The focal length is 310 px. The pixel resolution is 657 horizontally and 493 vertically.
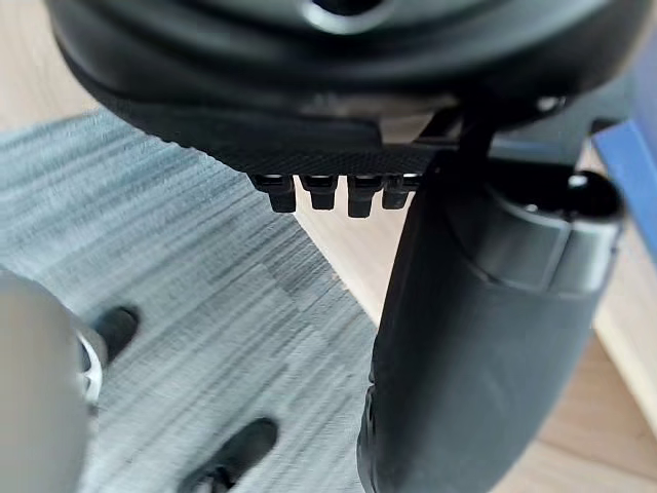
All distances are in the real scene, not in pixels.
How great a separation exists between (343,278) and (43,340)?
532mm

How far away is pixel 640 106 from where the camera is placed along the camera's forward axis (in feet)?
0.93

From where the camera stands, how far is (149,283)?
0.53m

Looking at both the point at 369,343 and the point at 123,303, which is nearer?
the point at 123,303

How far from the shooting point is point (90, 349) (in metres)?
0.23

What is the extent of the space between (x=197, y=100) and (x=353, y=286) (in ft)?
2.07

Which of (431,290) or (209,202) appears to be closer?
(431,290)

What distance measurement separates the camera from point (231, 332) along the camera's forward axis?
22.51 inches

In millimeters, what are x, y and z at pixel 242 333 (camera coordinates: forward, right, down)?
(579, -188, 136)

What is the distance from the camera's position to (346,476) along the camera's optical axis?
62.5cm

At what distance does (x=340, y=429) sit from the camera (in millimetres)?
633

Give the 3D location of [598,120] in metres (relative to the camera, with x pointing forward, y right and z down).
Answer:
(0.044, 0.037, -0.020)

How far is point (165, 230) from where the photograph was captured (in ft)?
1.80

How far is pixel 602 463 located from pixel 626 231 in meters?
0.35

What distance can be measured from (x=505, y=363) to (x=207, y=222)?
0.61 m

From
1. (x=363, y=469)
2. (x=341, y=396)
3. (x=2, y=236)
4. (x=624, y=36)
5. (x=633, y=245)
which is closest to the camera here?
(x=624, y=36)

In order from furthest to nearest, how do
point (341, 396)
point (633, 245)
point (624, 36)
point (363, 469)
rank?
point (341, 396)
point (633, 245)
point (363, 469)
point (624, 36)

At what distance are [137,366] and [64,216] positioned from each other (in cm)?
27.0

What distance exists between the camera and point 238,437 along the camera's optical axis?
543 millimetres

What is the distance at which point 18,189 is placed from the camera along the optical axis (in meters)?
0.47

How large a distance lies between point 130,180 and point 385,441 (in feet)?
2.08

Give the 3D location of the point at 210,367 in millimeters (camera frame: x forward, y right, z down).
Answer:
(551, -236, 190)

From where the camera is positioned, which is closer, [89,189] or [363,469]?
[363,469]
